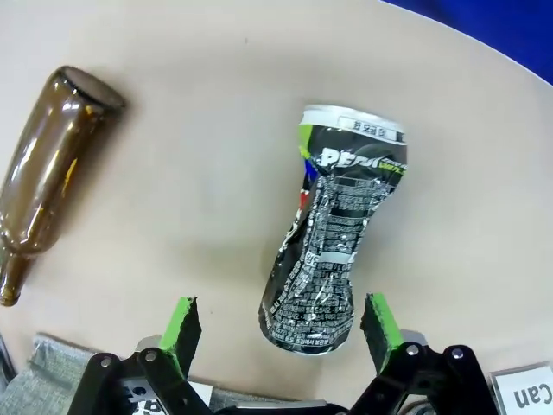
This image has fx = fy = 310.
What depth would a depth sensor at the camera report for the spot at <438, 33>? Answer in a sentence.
The camera is 16.5 cm from the spot at <438, 33>.
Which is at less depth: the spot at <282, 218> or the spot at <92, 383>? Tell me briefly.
The spot at <92, 383>, I think.
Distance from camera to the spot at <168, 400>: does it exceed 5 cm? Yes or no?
yes
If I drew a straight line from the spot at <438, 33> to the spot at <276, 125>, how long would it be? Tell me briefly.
approx 13.0 cm
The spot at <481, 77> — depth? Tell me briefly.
About 17.1 cm.
